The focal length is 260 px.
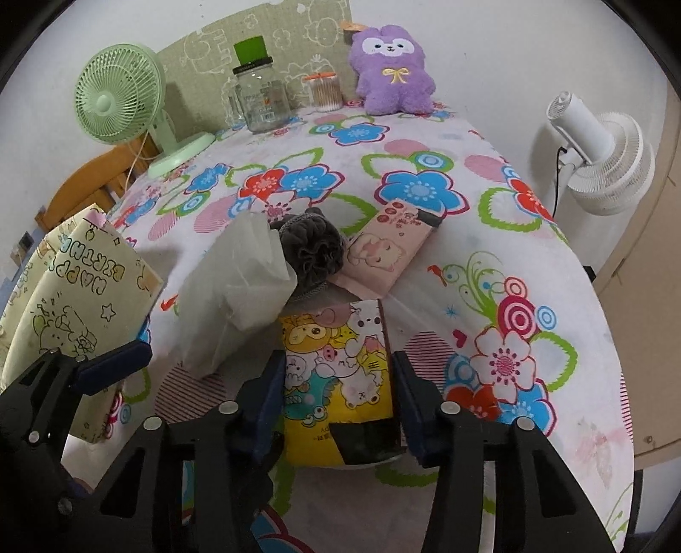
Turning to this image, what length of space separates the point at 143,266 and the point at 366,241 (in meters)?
0.175

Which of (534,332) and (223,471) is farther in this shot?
(534,332)

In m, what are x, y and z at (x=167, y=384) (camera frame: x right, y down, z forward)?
(-0.113, 0.062, 0.138)

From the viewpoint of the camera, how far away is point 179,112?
44.6 centimetres

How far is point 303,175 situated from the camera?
25.7cm

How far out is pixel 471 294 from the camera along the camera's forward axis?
5.61 inches

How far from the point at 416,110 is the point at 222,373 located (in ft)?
1.465

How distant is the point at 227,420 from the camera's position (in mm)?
69

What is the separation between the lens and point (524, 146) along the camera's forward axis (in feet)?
1.553

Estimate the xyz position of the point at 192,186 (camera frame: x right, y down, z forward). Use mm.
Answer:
(-209, -151, 313)

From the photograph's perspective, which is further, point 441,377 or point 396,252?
point 396,252

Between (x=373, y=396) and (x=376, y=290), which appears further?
(x=376, y=290)

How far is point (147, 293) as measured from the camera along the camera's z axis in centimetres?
17.4

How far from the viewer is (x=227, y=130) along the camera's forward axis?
0.479 metres

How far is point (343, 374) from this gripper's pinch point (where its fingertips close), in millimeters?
25

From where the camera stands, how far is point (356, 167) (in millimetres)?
249

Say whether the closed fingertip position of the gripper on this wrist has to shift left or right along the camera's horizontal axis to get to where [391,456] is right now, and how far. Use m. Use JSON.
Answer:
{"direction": "right", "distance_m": 0.020}

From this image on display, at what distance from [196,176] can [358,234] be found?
1.040 feet

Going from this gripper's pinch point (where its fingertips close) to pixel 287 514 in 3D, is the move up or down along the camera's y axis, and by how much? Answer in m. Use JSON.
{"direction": "down", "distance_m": 0.068}

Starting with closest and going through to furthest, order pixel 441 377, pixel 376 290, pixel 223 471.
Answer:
pixel 223 471 < pixel 441 377 < pixel 376 290

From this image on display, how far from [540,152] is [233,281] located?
0.786m

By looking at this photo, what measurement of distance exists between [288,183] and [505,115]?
572 millimetres

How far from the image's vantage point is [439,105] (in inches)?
14.78

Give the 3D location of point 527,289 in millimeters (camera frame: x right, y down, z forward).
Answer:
(121, -1, 136)

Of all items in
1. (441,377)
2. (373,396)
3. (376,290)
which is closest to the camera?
(373,396)

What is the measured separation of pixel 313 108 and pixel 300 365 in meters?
0.539

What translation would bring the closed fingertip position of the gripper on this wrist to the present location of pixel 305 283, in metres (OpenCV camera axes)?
(-0.018, -0.040, 0.010)
